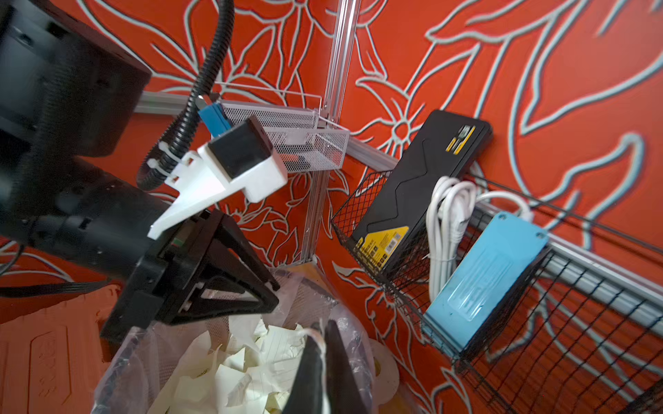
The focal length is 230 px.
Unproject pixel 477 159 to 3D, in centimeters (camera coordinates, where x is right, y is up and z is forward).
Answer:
(22.3, 5.8, 33.8)

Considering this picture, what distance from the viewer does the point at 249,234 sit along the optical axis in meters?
0.67

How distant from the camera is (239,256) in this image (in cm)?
19.9

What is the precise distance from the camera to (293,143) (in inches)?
16.74

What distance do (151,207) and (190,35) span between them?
0.40 meters

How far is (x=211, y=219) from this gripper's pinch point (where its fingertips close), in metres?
0.13

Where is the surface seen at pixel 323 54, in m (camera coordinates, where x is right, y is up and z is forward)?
(-0.002, 0.326, 0.551)

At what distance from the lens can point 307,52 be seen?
0.53m

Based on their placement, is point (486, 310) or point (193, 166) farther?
point (486, 310)

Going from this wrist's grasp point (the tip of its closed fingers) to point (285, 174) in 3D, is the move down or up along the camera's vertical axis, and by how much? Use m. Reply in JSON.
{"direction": "up", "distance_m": 0.068}

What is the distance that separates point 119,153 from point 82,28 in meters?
0.40

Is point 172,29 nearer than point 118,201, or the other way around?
point 118,201

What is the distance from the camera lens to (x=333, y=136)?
0.47 m

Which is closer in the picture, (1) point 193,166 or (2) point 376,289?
(1) point 193,166

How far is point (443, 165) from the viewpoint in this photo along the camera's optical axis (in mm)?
314

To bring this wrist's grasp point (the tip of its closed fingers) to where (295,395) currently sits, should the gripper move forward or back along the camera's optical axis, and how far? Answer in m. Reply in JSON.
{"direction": "back", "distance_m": 0.034}

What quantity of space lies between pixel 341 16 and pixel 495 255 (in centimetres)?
54.1

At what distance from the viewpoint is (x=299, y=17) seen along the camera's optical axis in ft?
1.61

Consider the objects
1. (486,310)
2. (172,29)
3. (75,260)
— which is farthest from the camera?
(172,29)

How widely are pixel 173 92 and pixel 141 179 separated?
369 mm

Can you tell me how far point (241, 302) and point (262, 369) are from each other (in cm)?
14.1

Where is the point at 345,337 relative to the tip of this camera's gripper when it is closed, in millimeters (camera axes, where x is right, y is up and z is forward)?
(23, -95, 173)

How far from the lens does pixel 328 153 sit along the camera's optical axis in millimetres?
480

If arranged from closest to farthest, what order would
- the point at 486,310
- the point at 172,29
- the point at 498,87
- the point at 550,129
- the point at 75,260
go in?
the point at 75,260, the point at 486,310, the point at 550,129, the point at 498,87, the point at 172,29

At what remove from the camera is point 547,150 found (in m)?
0.28

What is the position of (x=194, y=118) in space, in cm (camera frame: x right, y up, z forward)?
(-8.0, 4.8, 14.3)

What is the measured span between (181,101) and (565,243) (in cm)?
60.2
